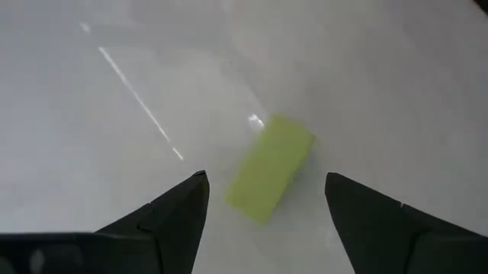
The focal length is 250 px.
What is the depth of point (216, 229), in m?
0.175
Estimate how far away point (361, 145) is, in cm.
17.5
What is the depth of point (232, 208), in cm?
17.5
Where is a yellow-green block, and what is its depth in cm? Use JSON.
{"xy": [270, 168], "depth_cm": 14.6}
